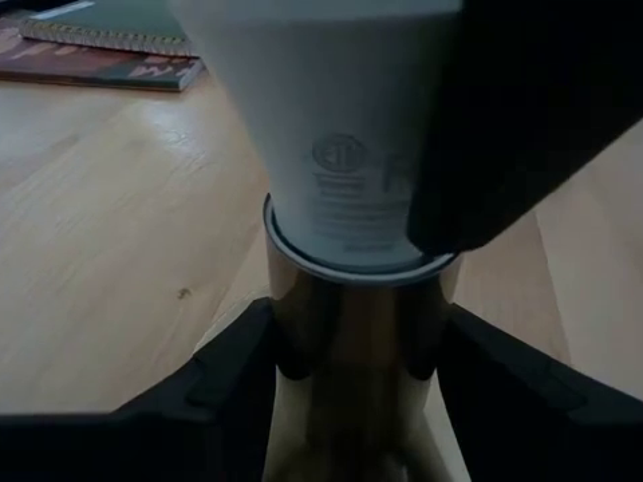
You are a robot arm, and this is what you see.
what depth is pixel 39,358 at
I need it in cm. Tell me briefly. Measured from the camera, pixel 39,358 is 14.6 centimetres away.
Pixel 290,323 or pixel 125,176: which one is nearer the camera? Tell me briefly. In the comparison between pixel 290,323 and pixel 125,176, the closer to the camera is pixel 290,323.
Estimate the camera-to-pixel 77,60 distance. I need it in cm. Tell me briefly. The depth of pixel 77,60 is 33.3 centimetres.
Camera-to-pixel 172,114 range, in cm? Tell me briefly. Pixel 172,114 sits 28.7 centimetres from the camera.
